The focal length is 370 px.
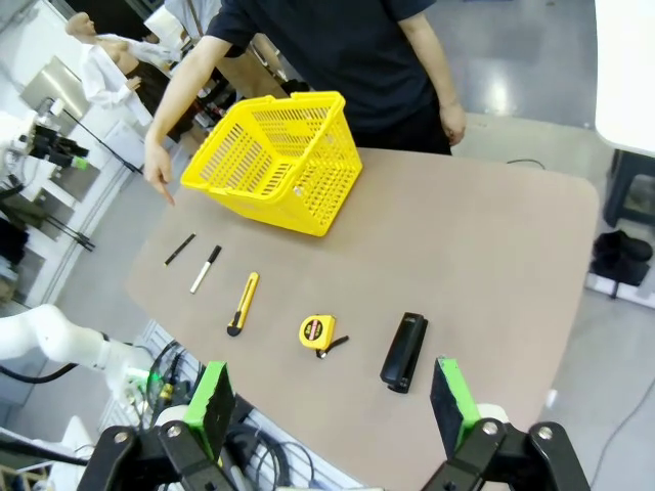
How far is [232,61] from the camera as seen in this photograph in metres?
1.919

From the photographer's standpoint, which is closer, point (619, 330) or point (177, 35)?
point (619, 330)

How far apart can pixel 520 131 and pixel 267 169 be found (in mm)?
1470

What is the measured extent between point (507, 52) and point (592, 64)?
1.957ft

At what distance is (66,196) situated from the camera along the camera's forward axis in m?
3.456

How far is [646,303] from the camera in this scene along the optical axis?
998 millimetres

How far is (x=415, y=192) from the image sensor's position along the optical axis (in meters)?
0.700

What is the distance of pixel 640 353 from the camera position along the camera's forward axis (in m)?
0.968

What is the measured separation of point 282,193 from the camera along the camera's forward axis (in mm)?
590

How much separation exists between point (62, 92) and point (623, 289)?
466.0cm

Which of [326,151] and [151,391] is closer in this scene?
[326,151]

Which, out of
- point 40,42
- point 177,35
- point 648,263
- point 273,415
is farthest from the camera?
point 40,42

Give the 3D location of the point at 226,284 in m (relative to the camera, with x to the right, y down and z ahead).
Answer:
(-0.232, 0.070, 0.837)

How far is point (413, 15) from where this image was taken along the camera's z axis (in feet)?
2.170

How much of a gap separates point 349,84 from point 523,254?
56.7 centimetres

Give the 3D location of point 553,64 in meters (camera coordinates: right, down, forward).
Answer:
(1.400, -1.177, 1.797)

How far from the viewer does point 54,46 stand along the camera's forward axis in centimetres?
265.5

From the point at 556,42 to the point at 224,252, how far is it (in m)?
2.481

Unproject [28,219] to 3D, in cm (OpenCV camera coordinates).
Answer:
(-330.2, -38.9, 315.2)

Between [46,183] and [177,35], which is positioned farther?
[46,183]

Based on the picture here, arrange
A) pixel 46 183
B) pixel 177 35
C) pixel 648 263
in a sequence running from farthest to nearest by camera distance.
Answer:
pixel 46 183
pixel 177 35
pixel 648 263

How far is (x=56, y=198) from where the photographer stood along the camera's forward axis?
338.0 centimetres

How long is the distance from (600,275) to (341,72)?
117.3cm
